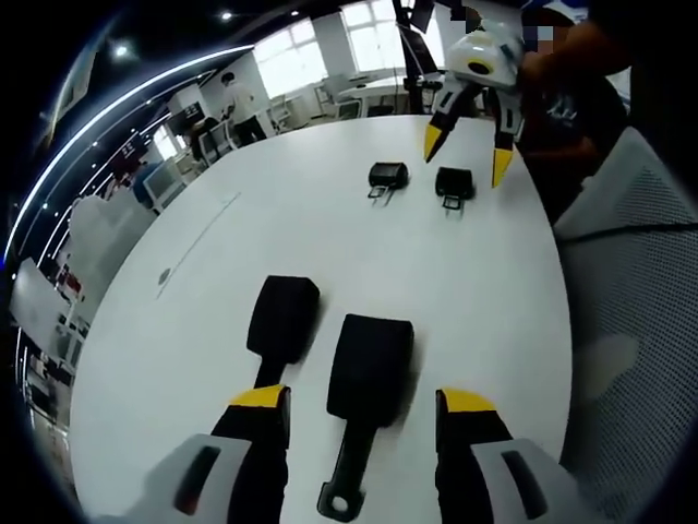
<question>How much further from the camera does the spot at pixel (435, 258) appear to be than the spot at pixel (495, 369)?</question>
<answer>72 millimetres</answer>
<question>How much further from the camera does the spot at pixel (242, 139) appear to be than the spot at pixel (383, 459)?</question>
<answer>2326 millimetres</answer>
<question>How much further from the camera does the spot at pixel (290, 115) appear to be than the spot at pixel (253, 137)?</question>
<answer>778 millimetres</answer>
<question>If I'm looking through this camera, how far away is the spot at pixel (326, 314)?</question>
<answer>200 millimetres</answer>
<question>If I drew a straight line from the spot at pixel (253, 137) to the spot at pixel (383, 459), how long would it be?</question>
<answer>3518 millimetres</answer>
